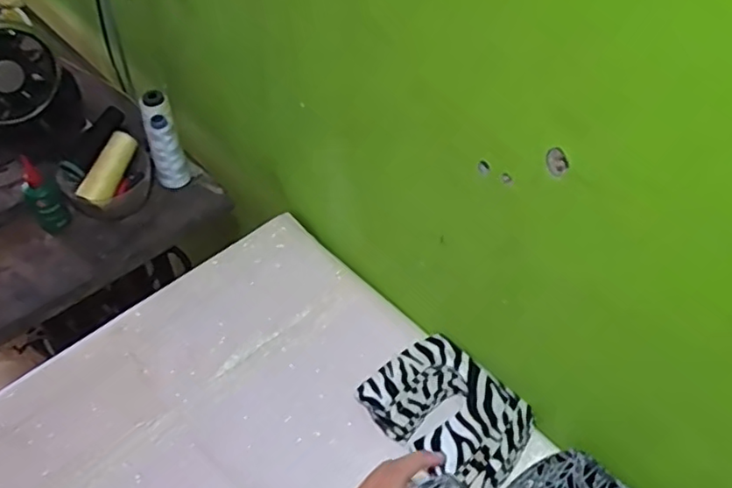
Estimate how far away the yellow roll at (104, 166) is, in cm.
85.7
